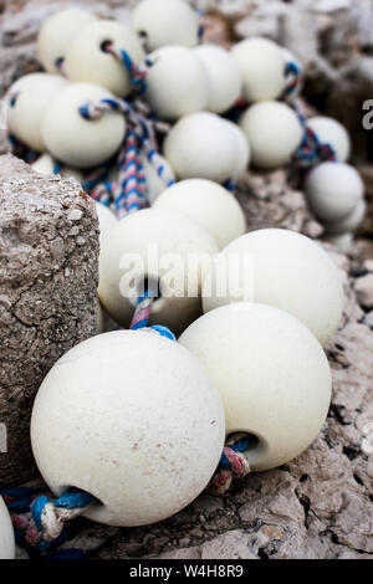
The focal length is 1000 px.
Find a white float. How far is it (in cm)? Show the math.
Location: (128, 428)
Edges: (61, 358), (195, 495)
Size in pixels = √((195 − 61)² + (495 − 358)²) = 192 px
True size ≈ 12.4 cm
Depth = focal length × true size / size in pixels = 1000 × 12.4 / 192 = 64.6 cm
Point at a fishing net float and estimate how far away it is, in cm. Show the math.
Location: (264, 378)
Edges: (226, 306), (302, 450)
Size in pixels = √((302 − 226)² + (450 − 306)²) = 163 px
True size ≈ 11.5 cm
Depth = focal length × true size / size in pixels = 1000 × 11.5 / 163 = 70.6 cm
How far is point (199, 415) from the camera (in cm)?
65.0
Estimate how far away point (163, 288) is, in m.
0.789
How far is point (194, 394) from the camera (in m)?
0.653
